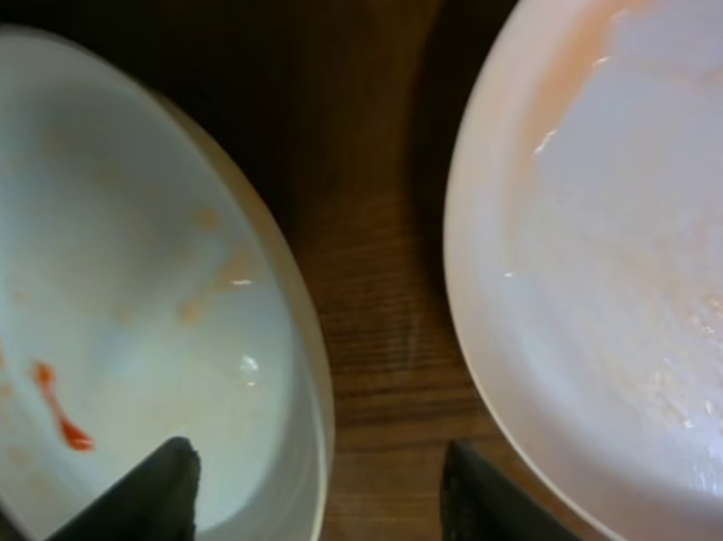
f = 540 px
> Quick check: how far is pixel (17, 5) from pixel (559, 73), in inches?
Approx. 7.0 inches
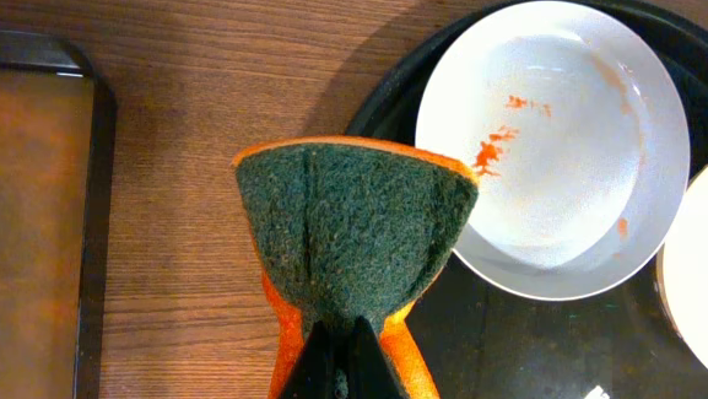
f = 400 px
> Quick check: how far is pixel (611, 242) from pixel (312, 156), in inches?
Approx. 10.2 inches
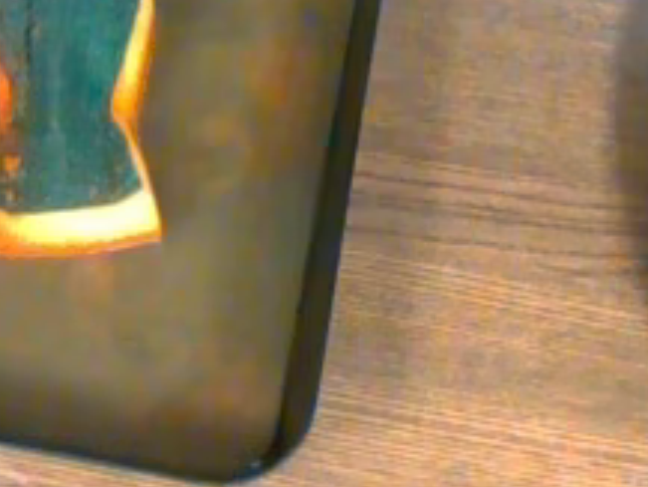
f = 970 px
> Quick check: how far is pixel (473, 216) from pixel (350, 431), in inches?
Approx. 3.5 inches
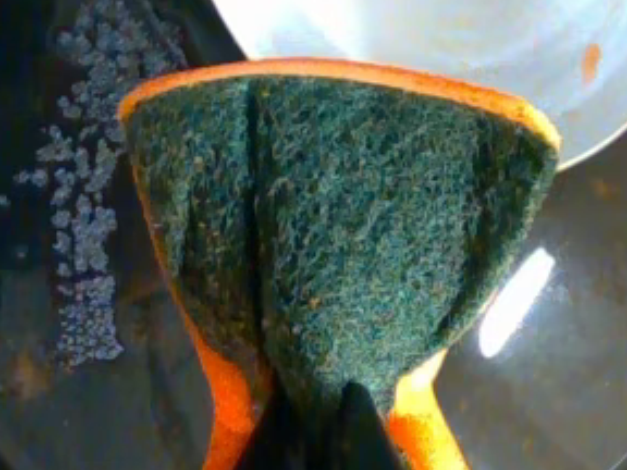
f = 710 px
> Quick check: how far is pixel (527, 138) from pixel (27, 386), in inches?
Approx. 5.9 inches
